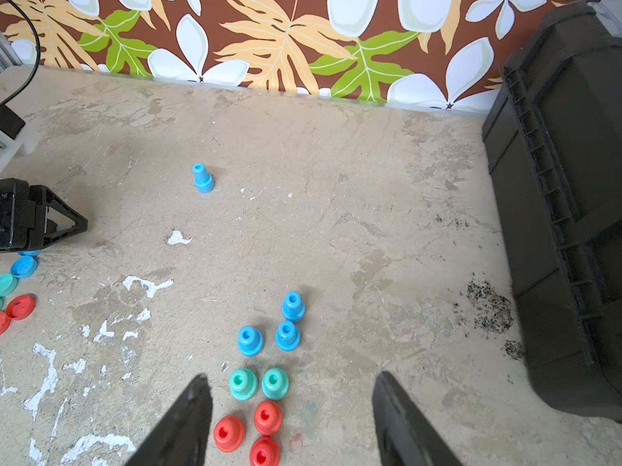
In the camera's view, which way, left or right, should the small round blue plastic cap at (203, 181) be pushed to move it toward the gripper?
right
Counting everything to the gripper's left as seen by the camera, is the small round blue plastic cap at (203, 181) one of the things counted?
yes
